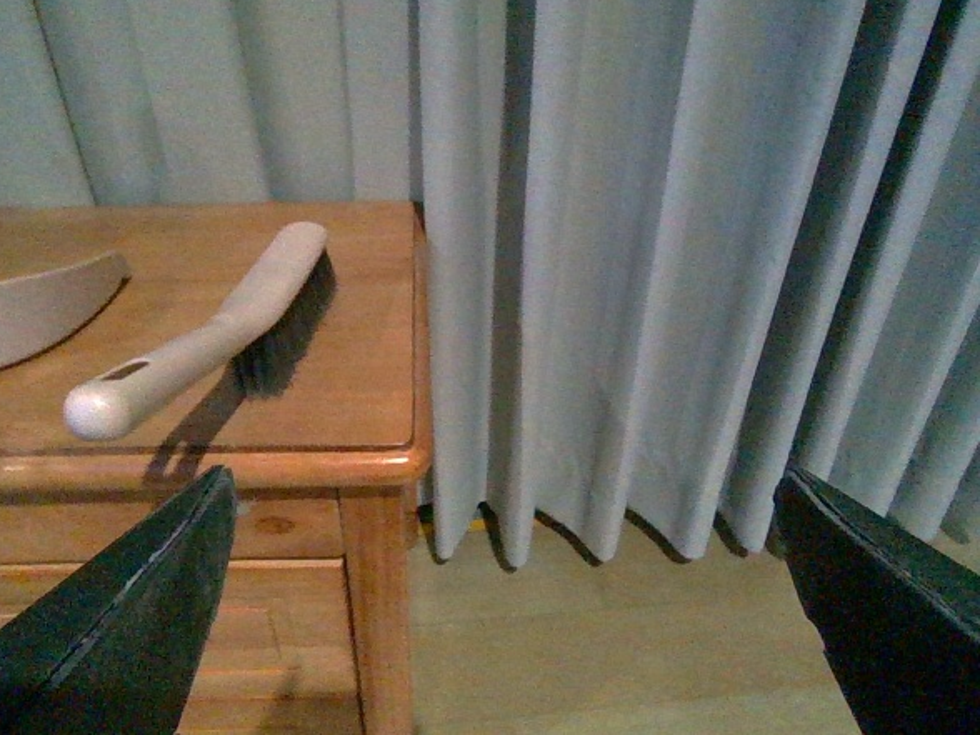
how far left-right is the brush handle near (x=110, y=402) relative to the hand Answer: Should be 13.6 centimetres to the left.
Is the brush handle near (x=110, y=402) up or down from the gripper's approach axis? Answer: Move the gripper down.
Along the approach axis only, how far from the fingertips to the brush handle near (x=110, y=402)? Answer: Approximately 13.0 centimetres.
